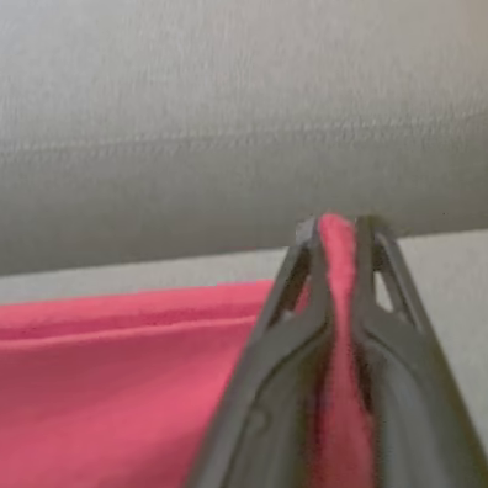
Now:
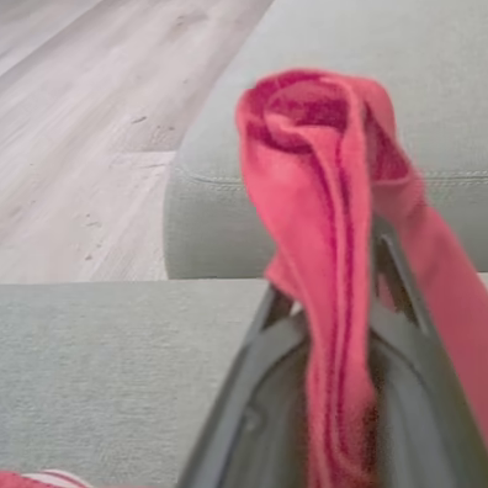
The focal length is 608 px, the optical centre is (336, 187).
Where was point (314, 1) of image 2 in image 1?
out of view
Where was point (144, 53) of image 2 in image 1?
out of view
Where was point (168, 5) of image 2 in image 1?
out of view
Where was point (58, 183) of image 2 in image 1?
out of view
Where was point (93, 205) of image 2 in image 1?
out of view
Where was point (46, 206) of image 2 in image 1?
out of view
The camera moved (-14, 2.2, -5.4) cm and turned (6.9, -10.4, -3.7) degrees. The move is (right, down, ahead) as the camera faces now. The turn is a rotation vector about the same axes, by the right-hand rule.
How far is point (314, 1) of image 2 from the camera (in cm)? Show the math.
Match in image 1: out of view, so can't triangulate
Depth ≈ 80.0 cm
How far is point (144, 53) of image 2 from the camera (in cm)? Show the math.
Match in image 1: out of view, so can't triangulate
Depth ≈ 174.8 cm
